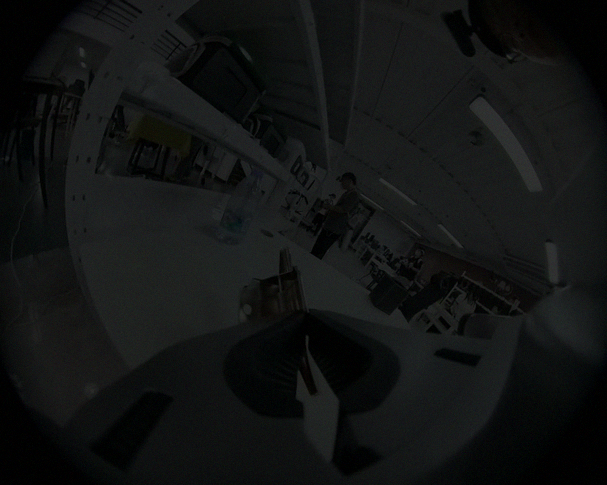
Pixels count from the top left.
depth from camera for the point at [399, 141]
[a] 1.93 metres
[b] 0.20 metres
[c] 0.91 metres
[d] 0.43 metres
[a]

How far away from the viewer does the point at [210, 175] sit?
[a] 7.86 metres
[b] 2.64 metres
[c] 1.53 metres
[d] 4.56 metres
[b]

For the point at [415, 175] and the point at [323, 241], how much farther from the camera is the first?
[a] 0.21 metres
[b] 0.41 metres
[b]

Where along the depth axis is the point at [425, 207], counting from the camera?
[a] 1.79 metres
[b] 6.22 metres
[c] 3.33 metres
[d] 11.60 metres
[c]

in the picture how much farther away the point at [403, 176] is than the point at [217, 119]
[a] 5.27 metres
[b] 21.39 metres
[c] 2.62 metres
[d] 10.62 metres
[c]

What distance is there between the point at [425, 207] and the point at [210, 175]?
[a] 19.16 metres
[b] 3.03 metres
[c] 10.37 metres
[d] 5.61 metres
[d]

